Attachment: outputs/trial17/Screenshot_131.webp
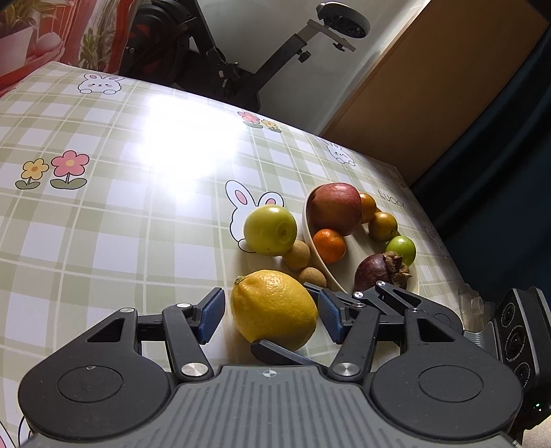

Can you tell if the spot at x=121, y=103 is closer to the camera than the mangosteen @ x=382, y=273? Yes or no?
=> no
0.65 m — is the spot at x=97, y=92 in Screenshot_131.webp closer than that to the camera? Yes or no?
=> yes
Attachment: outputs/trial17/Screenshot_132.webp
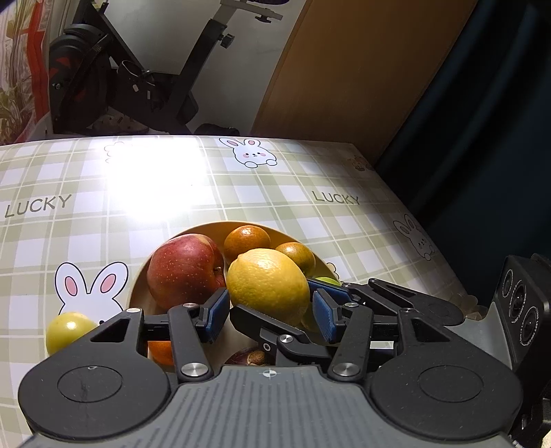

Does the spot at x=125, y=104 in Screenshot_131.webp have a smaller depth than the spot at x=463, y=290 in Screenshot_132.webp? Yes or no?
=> yes
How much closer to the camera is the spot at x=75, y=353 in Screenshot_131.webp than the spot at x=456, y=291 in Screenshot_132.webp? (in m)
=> 0.303 m
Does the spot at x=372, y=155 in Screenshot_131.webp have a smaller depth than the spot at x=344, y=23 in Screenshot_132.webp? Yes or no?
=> no
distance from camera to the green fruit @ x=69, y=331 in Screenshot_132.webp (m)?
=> 0.117 m
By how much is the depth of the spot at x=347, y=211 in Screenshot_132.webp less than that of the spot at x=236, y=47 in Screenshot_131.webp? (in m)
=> 0.662 m
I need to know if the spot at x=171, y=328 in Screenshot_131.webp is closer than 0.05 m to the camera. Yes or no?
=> no
